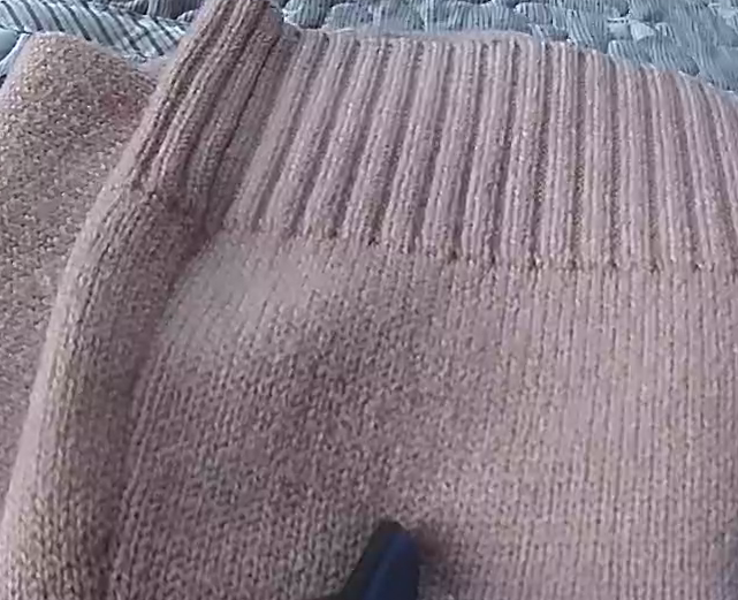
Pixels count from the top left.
Which is farther out, pixel (24, 569) or pixel (112, 190)?
A) pixel (24, 569)
B) pixel (112, 190)
B)
I'm trying to figure out if pixel (120, 569) or pixel (33, 350) is closer to the camera. Which?
A) pixel (120, 569)
B) pixel (33, 350)
A)
Pixel (328, 251) to pixel (33, 350), how far?
A) 9.9 cm
B) 6.6 cm
B)
the depth at pixel (269, 168)?
A) 15.7 cm
B) 53.9 cm
C) 29.0 cm
A)
